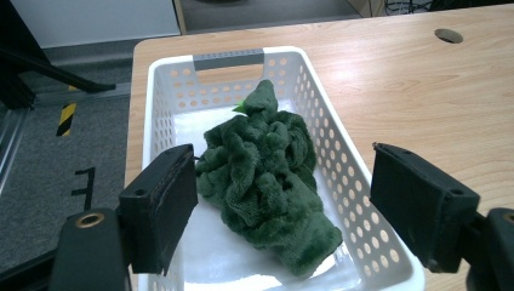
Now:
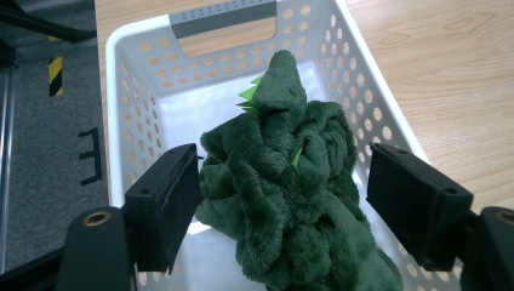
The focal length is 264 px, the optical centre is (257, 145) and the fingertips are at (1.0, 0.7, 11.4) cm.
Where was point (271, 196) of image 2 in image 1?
[249, 148]
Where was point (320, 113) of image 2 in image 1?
[287, 117]
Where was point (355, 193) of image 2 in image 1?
[313, 183]
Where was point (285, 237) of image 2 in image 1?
[256, 175]
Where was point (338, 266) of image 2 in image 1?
[292, 205]
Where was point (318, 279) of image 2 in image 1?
[278, 213]
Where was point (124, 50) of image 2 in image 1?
[159, 73]
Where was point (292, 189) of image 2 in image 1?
[263, 145]
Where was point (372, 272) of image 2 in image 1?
[318, 220]
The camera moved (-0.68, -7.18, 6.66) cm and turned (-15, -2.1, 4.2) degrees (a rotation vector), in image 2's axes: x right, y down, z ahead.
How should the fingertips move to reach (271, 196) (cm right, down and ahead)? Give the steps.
Match in image 1: (249, 148)
Lens distortion: small
Corrected for the turn = (249, 148) rotated by (15, 2.1, -4.2) degrees = (256, 78)
Disparity in y = 78 - 196 = -118 px
Pixels from centre = 78 - 145 = -67 px
Depth = (focal length * move down - pixels from centre * move ahead) / disparity = (264 * (-7.18) - (-67) * 6.66) / (-118) = (-1895.52 - (-446.22)) / (-118) = -1449.3 / (-118) = 12.3 cm
Right of the camera = (x - centre x) * depth / focal length = (271 - 257) * 12.3 / 264 = 0.7 cm
Down from the camera = (y - centre y) * depth / focal length = (196 - 145) * 12.3 / 264 = 2.4 cm
Offset = (right, down, depth) - fingertips = (0.7, 2.4, 12.3) - (1.0, 0.7, 11.4) = (-0.3, 1.7, 0.9) cm
If I closed now, would that point be between the fingertips? no
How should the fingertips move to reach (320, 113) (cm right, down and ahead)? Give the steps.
Match in image 1: (287, 117)
Lens distortion: small
Corrected for the turn = (287, 117) rotated by (15, 2.1, -4.2) degrees = (294, 40)
Disparity in y = 40 - 113 = -73 px
Pixels from centre = 40 - 145 = -105 px
Depth = (focal length * move down - pixels from centre * move ahead) / disparity = (264 * (-7.18) - (-105) * 6.66) / (-73) = (-1895.52 - (-699.3)) / (-73) = -1196.22 / (-73) = 16.4 cm
Right of the camera = (x - centre x) * depth / focal length = (320 - 257) * 16.4 / 264 = 3.9 cm
Down from the camera = (y - centre y) * depth / focal length = (113 - 145) * 16.4 / 264 = -2.0 cm
Offset = (right, down, depth) - fingertips = (3.9, -2.0, 16.4) - (1.0, 0.7, 11.4) = (2.9, -2.7, 5.0) cm
If I closed now, would that point be between the fingertips? no
